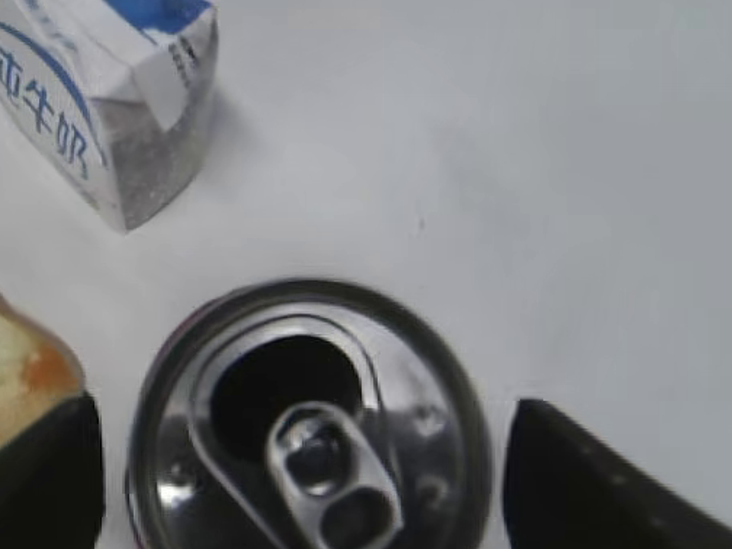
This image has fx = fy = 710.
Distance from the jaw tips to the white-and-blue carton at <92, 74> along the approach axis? Roughly 0.08 metres.
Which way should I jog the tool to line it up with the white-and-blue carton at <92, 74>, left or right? Left, as far as I can tell.
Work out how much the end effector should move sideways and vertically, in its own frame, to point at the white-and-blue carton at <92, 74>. It's 0.05 metres to the left and 0.05 metres up in the gripper's frame.
